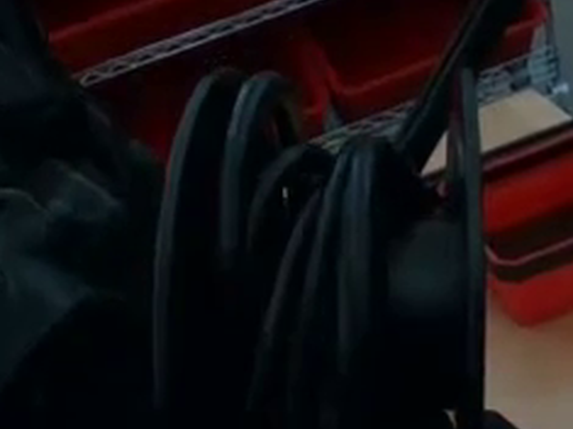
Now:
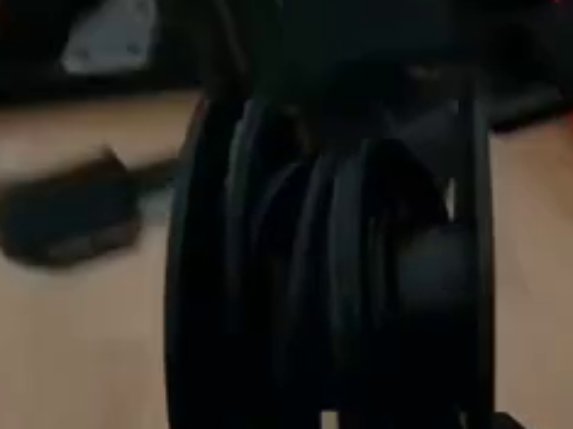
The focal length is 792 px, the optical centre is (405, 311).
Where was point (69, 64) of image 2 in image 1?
hidden
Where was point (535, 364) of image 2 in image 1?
out of view
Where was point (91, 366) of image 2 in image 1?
out of view
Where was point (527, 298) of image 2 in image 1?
out of view
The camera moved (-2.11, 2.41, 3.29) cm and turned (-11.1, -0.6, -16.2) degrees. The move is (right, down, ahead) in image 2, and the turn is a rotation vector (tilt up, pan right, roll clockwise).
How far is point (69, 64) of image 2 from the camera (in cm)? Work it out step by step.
Same point in image 1: hidden, so can't triangulate
Estimated depth ≈ 47.0 cm
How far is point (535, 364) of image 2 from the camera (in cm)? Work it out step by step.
Same point in image 1: out of view, so can't triangulate
Estimated depth ≈ 33.7 cm
